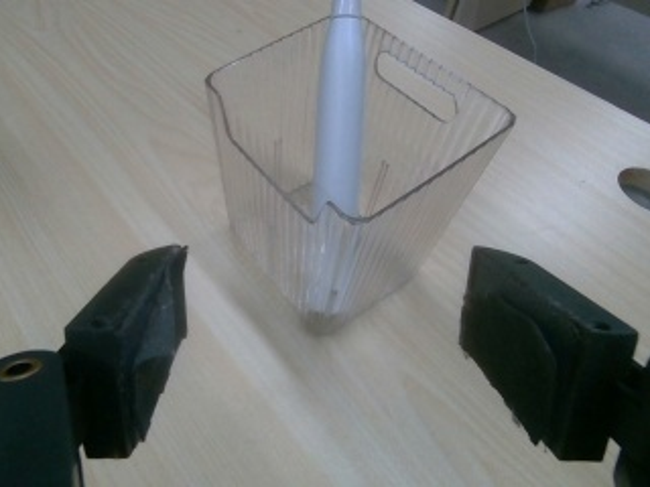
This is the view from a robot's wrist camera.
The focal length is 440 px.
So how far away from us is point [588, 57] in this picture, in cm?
about 170.4 centimeters
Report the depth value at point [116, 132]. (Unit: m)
about 0.320 meters
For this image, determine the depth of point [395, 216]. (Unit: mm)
about 170 millimeters
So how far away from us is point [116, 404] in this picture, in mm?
about 65 millimeters
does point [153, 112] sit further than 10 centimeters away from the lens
yes
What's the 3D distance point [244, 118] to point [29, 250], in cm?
about 15.5 centimeters
